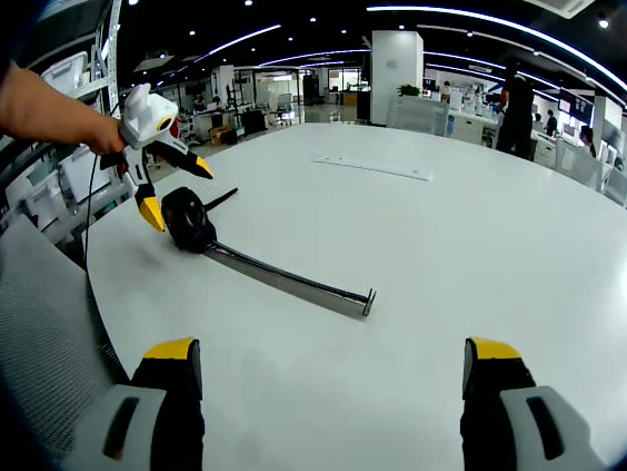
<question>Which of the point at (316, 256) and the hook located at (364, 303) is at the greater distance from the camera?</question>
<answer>I'd go with the point at (316, 256).</answer>
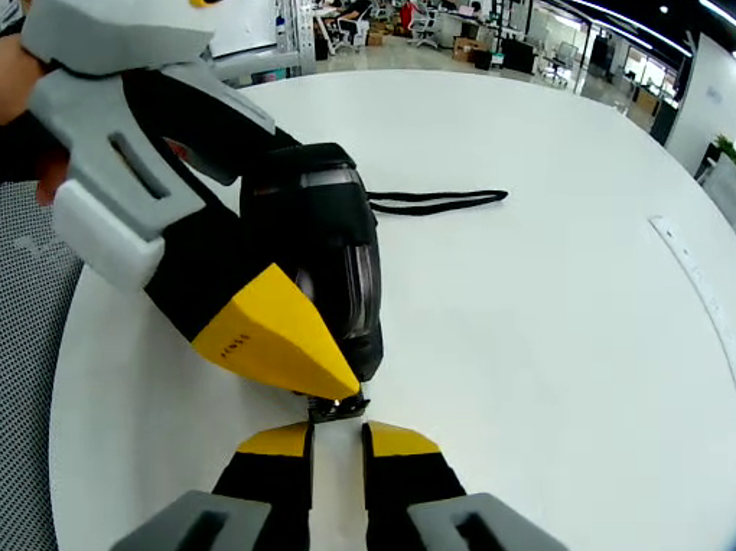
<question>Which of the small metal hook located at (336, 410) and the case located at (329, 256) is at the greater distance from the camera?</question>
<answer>I'd go with the small metal hook.</answer>
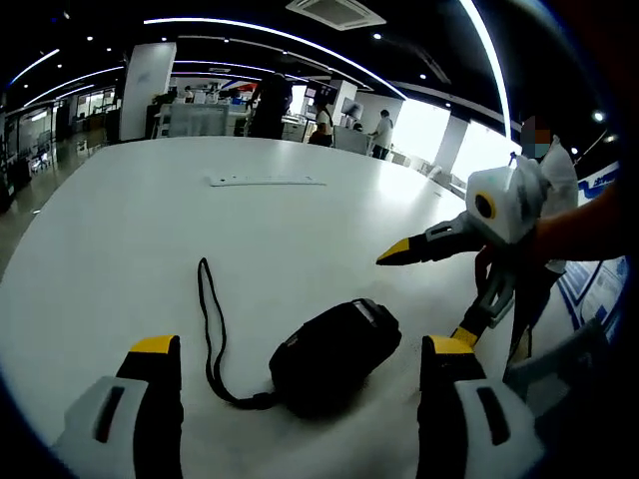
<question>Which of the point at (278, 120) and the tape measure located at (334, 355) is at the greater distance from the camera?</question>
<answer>I'd go with the point at (278, 120).</answer>
